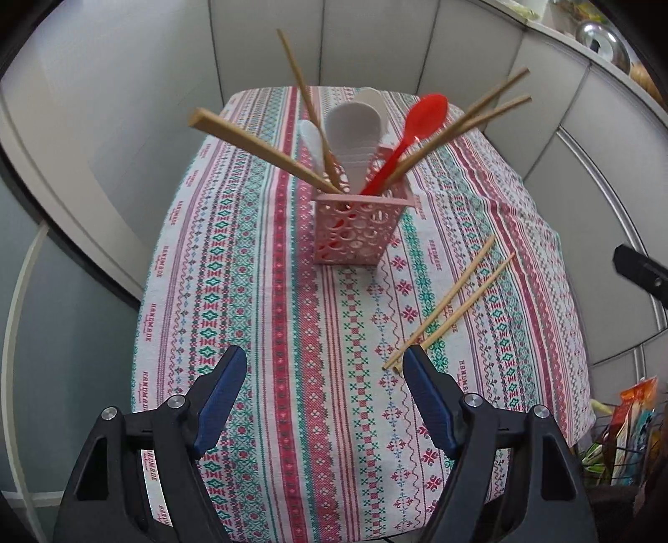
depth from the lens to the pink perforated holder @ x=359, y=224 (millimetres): 207
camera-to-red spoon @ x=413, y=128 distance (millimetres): 158
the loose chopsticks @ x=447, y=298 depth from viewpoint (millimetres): 250
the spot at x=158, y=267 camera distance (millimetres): 246
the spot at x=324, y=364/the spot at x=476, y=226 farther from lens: spot at x=476, y=226
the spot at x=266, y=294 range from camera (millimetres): 245
